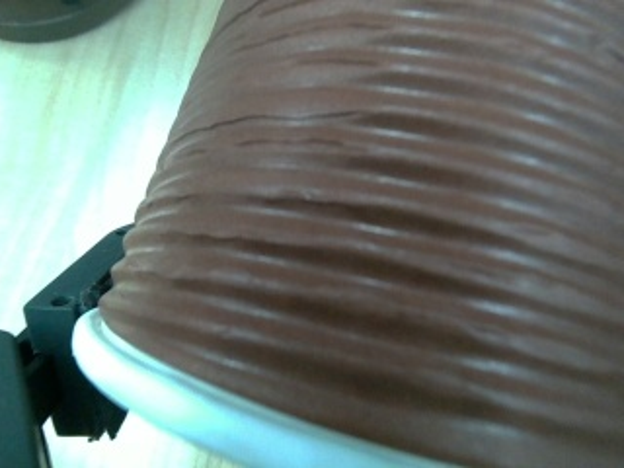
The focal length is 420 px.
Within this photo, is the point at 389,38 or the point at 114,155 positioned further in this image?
the point at 114,155

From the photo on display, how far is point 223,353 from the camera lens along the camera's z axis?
0.06 metres

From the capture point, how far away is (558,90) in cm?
6.1

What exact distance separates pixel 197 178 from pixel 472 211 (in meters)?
0.04

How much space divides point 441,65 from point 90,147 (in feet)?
0.50

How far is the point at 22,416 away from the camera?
6.1 cm

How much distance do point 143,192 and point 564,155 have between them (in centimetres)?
15.0

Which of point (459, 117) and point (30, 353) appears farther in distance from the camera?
point (30, 353)

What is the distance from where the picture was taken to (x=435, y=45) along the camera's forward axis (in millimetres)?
62

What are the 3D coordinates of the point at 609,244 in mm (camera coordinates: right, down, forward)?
(40, 1, 58)

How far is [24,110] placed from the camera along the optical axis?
0.556 ft

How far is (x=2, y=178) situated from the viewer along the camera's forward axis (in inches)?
6.46

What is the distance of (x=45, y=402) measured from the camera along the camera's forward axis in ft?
0.25

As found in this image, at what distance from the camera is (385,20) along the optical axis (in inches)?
2.50

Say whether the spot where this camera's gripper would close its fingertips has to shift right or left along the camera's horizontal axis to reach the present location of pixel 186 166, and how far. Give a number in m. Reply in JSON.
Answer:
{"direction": "left", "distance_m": 0.029}

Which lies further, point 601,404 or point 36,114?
point 36,114

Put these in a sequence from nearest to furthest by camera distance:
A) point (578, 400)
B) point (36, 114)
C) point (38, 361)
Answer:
point (578, 400) → point (38, 361) → point (36, 114)

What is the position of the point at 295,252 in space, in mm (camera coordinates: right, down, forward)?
(-2, 2, 57)

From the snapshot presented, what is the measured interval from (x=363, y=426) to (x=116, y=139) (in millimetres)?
160

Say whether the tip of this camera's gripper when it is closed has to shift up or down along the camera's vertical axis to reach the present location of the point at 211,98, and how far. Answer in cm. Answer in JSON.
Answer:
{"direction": "up", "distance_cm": 2.6}

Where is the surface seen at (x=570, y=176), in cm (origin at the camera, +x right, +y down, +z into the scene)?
(3.6, -0.8, 5.9)

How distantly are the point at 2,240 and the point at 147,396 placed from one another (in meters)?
0.14

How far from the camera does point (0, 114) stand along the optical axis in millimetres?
168

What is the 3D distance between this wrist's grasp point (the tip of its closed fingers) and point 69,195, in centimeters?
11.8

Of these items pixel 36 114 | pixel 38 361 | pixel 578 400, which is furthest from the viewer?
pixel 36 114

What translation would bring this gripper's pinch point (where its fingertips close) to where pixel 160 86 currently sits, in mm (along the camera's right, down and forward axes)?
(-71, -64, 65)
